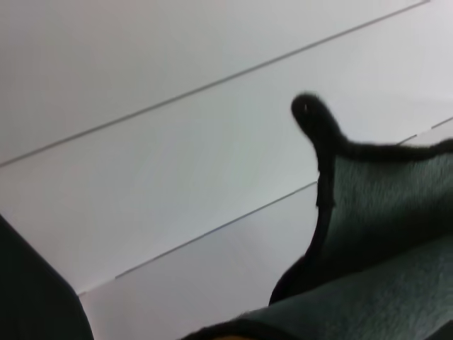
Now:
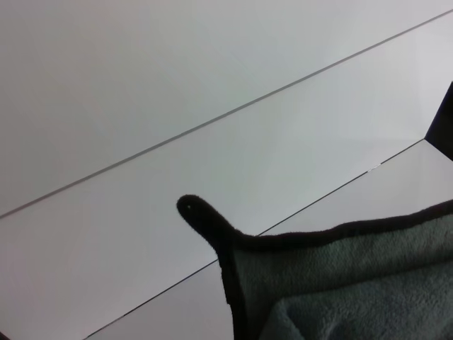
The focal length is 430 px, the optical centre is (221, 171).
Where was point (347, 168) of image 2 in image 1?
[397, 128]
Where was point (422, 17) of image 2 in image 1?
out of view
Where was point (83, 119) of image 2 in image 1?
[137, 49]
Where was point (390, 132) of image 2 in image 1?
[448, 93]
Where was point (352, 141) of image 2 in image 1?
[407, 98]
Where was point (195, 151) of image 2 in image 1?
[244, 94]
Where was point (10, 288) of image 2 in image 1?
[56, 215]
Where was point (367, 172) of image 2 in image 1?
[415, 135]
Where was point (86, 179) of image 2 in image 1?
[135, 113]
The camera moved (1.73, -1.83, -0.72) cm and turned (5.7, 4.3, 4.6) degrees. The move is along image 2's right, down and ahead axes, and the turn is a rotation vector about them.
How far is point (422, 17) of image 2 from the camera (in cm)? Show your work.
Same point in image 1: out of view, so can't triangulate
Depth ≈ 66.4 cm
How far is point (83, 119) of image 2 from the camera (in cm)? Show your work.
Same point in image 1: (137, 49)
Lens distortion: small
With the camera's turn undone = (137, 49) rotated by (-5.7, -4.3, -4.6) degrees = (97, 101)
Parallax in y = 101 - 119 = -18 px
Pixels from centre = 101 - 171 = -70 px
Depth = (focal length * move down - pixels from centre * move ahead) / parallax = (430 * (-1.83) - (-70) * (-0.72)) / (-18) = (-786.9 - 50.4) / (-18) = -837.3 / (-18) = 46.5 cm
